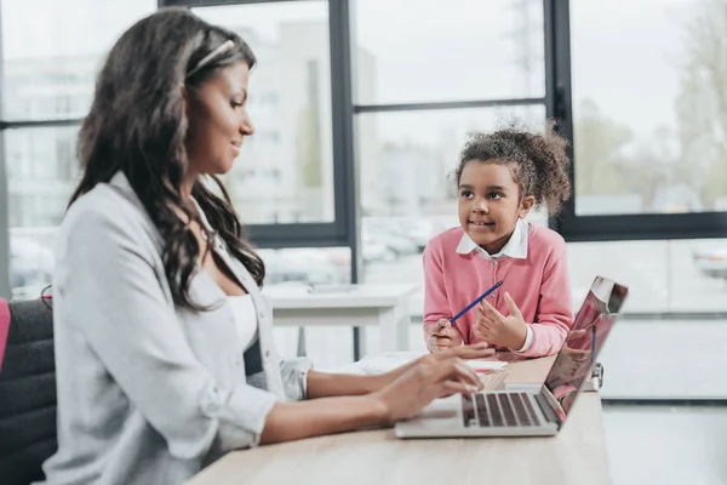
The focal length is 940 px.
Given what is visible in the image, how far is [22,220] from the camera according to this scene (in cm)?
489

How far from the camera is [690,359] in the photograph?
4250mm

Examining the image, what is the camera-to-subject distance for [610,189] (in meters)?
4.31

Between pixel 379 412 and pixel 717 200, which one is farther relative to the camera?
pixel 717 200

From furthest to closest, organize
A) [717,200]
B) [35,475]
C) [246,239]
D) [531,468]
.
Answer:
[717,200], [246,239], [35,475], [531,468]

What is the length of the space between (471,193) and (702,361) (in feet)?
8.09

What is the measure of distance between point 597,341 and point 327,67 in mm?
3361

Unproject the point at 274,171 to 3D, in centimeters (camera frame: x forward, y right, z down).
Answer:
(459, -44, -35)

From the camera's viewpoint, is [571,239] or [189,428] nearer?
[189,428]

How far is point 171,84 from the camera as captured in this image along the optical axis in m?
1.19

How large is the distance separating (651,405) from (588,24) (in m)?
1.76

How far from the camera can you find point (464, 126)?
14.5 feet

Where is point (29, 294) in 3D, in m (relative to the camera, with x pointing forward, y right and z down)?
(4.89, -1.74, 0.27)

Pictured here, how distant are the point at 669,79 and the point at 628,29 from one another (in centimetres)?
30

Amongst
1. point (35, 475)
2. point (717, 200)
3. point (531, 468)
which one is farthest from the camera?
point (717, 200)

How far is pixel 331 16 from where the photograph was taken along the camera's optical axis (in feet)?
14.6

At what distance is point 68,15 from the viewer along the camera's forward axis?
4.80 m

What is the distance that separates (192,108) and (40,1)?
4.01m

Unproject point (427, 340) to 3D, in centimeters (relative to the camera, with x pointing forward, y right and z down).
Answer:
(212, 14, 22)

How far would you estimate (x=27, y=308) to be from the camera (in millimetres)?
1339

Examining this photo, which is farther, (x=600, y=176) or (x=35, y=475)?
(x=600, y=176)

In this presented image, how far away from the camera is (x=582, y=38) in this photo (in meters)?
4.31

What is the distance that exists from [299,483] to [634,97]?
3656mm
